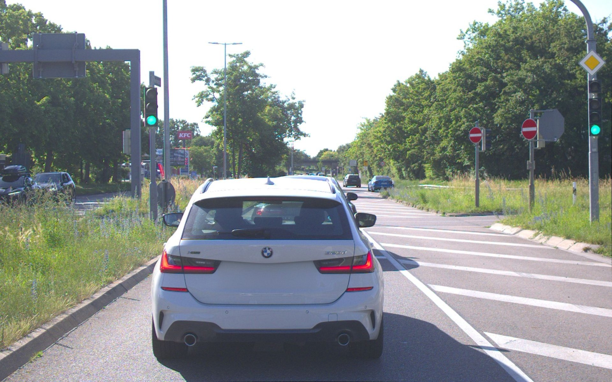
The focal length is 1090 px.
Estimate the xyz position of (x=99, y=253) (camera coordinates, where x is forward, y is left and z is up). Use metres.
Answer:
(15.59, 2.92, -0.94)

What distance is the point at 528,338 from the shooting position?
1003 cm

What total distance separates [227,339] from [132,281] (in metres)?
6.63

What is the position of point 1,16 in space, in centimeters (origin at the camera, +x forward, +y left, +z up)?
(7321, 2025, 1140)

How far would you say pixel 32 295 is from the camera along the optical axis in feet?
34.8

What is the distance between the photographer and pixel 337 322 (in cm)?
762

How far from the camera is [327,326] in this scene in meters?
7.62

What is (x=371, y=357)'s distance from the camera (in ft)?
26.5

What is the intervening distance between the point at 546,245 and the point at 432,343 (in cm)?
1385

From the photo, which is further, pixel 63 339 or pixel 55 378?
pixel 63 339

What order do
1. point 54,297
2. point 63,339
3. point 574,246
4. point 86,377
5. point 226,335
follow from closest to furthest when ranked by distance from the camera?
point 226,335 < point 86,377 < point 63,339 < point 54,297 < point 574,246

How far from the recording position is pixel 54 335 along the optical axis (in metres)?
9.56

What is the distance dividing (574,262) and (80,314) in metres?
10.4

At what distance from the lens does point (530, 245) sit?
23034 millimetres

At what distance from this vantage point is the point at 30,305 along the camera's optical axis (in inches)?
395

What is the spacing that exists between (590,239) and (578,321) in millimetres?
11108

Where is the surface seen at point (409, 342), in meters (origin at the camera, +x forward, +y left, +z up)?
(9.78, -0.95, -1.38)

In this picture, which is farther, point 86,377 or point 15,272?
point 15,272

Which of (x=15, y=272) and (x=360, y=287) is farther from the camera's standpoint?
(x=15, y=272)

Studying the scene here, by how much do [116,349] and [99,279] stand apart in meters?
3.74

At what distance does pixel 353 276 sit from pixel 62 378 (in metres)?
2.29

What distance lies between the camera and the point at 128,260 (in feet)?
50.3

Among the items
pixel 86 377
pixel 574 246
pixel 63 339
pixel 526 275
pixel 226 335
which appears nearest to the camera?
pixel 226 335
